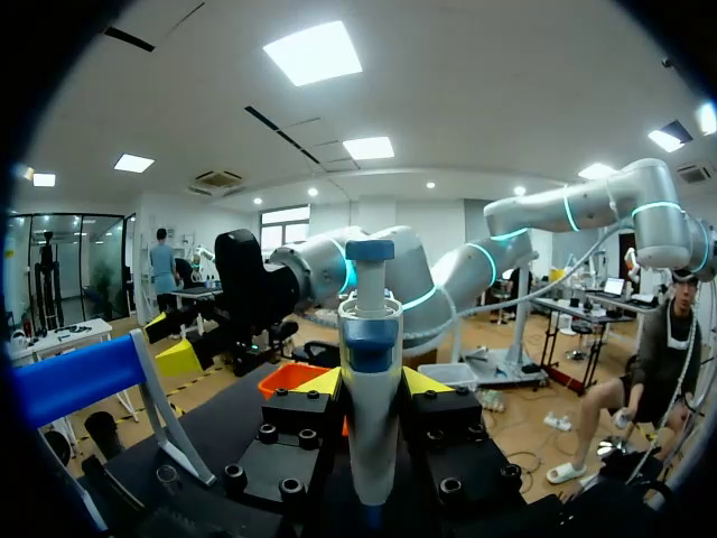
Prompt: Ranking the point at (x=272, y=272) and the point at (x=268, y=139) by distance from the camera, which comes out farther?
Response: The point at (x=268, y=139).

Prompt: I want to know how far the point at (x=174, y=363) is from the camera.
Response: 13 centimetres.

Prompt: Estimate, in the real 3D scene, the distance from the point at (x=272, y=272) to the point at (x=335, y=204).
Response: 562 centimetres.

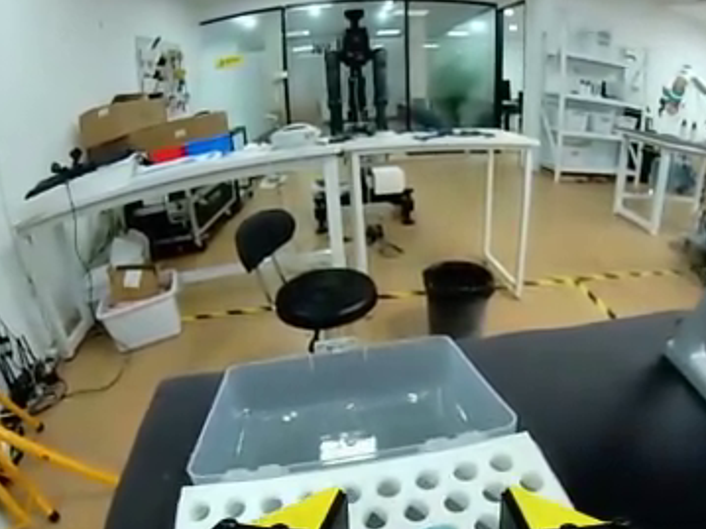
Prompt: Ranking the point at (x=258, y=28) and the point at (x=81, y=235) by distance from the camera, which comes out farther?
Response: The point at (x=258, y=28).

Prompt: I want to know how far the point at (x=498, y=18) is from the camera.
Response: 482 centimetres.

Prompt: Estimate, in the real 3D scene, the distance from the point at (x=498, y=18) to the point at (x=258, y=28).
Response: 316 centimetres.

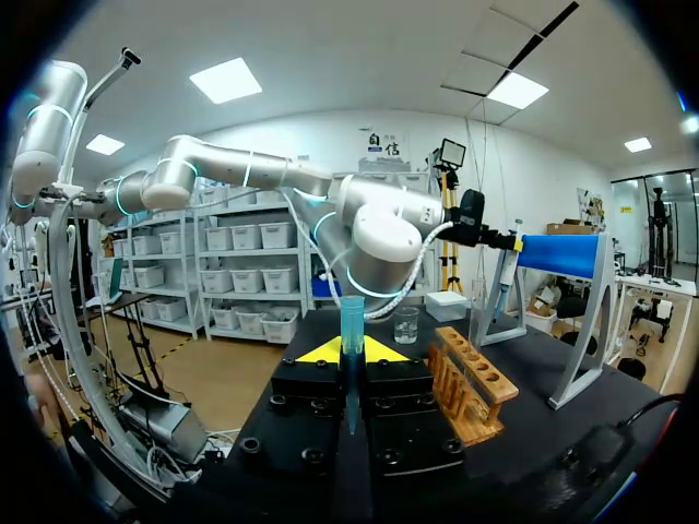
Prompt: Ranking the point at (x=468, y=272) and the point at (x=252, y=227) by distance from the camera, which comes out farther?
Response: The point at (x=468, y=272).

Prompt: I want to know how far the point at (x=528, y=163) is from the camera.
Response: 248 centimetres.

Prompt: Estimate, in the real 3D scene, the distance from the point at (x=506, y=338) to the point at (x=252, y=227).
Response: 210 centimetres.

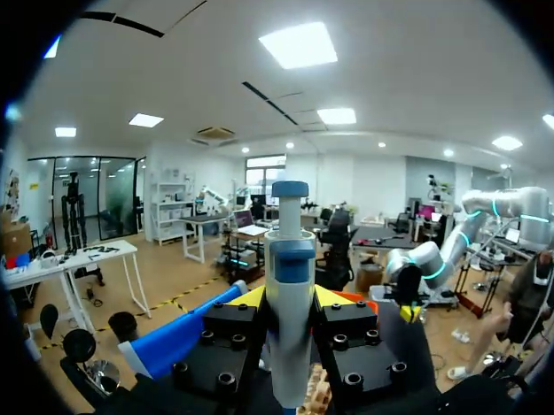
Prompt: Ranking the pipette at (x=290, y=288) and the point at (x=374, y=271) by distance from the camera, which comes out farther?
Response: The point at (x=374, y=271).

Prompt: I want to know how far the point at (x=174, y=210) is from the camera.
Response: 418 centimetres.

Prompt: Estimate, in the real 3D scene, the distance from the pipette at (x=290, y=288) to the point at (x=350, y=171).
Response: 543 centimetres.

